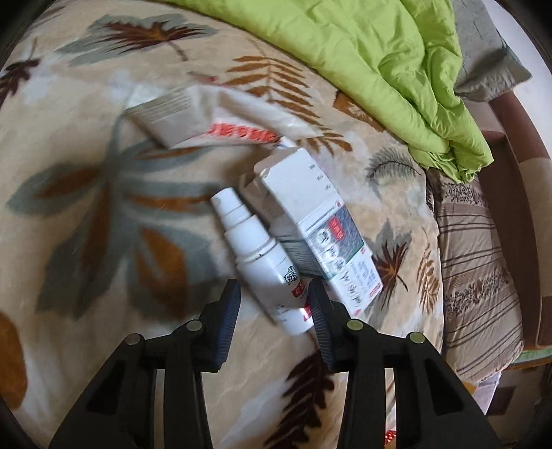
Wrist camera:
Q: camera-to-point (245,61) minus camera-to-point (146,212), in centimeters? Digits only.
A: 6.3
Q: closer to camera: point (279,75) or point (320,362)?
A: point (320,362)
Q: Tell me the distance from the viewpoint to point (148,288). Report lengths in centimeters. Digits only.
A: 9.7
Q: Which object has the greater depth, point (266,279) or point (244,154)?
A: point (244,154)
Q: Work out how far point (320,362) is from point (245,61). Report lengths in centimeters. Digits only.
A: 28.9
